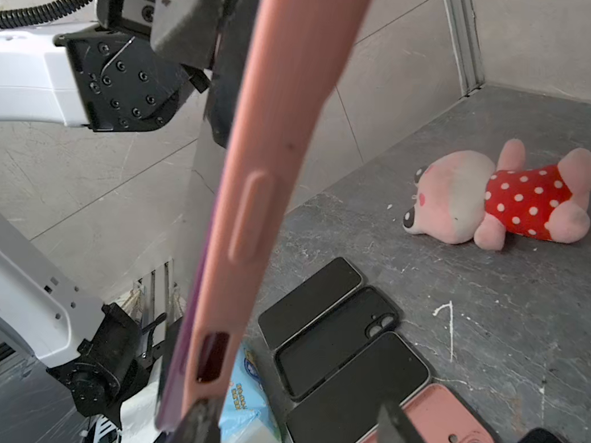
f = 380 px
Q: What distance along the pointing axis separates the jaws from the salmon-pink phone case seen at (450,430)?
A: Still 5.9 in.
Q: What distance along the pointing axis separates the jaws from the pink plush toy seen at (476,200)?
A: Still 13.2 in.
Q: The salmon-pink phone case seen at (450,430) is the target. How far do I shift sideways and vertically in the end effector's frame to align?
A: It's 5.0 in right and 8.8 in down.
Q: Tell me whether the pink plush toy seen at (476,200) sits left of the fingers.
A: No
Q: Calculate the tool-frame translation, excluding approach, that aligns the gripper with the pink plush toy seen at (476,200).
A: Shift 7.9 in right and 4.3 in down.
